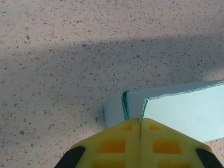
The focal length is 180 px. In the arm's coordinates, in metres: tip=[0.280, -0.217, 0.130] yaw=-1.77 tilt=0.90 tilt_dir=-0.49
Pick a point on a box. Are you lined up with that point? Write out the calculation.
Box: at (210, 111)
Spot straight below the gripper: (104, 131)
Error right in the image ≈ 0.057 m
Error up in the image ≈ 0.012 m
Image right, in the arm's axes = (cos(yaw), sin(yaw)) = (cos(-1.77), sin(-1.77)) = (-0.198, -0.980)
Image up, in the arm's axes = (-sin(yaw), cos(yaw)) = (0.980, -0.198)
Move = error right * image right + error up * image up = 0.057 * (-0.198, -0.980) + 0.012 * (0.980, -0.198) = (0.000, -0.058) m
Goal = tip + move = (0.280, -0.217) + (0.000, -0.058) = (0.280, -0.275) m
Distance to move = sqrt(0.000^2 + (-0.058)^2) = 0.058 m
Lined up (within 0.02 m)? 0.058 >= 0.02, so no
